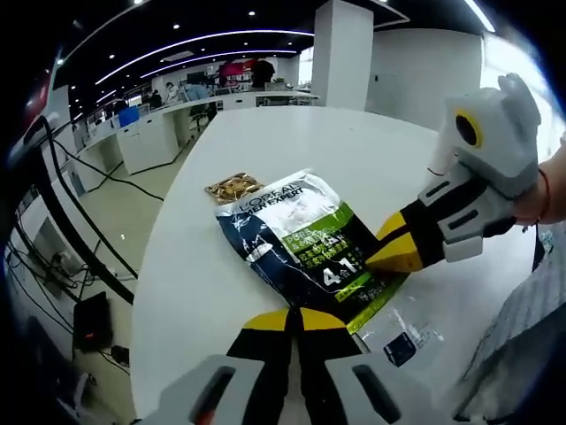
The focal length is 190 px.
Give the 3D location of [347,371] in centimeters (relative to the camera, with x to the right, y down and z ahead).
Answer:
(1.9, 5.1, 4.8)

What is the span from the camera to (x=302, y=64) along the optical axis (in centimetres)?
361.3

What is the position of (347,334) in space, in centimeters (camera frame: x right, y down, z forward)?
(2.6, 5.0, 7.2)

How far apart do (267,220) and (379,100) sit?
12.128ft

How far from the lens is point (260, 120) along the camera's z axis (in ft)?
1.716

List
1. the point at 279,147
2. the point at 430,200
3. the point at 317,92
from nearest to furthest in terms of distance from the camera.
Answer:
the point at 430,200, the point at 279,147, the point at 317,92

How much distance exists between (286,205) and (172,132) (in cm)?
261.6

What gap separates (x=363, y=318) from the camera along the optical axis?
4.31 inches

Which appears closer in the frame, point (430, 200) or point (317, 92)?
point (430, 200)

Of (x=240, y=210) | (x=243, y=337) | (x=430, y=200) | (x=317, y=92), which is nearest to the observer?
(x=243, y=337)

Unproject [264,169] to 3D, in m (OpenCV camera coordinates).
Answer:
(-0.038, -0.079, 0.264)

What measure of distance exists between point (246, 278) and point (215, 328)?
0.149ft

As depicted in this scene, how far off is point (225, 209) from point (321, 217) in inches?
3.30

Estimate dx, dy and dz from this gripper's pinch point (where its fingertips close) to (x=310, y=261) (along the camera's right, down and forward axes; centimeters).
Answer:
(1.7, -2.3, 1.1)

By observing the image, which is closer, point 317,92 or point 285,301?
point 285,301

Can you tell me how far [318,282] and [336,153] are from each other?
27.1cm

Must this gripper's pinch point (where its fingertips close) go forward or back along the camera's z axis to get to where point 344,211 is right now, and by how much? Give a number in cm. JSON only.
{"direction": "forward", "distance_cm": 4.4}

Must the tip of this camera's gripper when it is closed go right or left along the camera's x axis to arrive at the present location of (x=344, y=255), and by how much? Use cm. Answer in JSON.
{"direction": "right", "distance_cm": 4.4}

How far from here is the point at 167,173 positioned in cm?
176.3

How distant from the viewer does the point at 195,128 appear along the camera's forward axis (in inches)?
116.62

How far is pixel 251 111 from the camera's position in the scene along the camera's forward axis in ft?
2.312

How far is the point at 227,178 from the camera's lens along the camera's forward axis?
24.4 cm

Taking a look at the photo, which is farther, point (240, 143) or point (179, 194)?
point (240, 143)

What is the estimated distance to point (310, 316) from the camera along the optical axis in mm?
89

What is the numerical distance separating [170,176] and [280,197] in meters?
2.094

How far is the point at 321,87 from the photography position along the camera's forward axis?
2.252 metres

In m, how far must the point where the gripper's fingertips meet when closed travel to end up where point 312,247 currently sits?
0.042
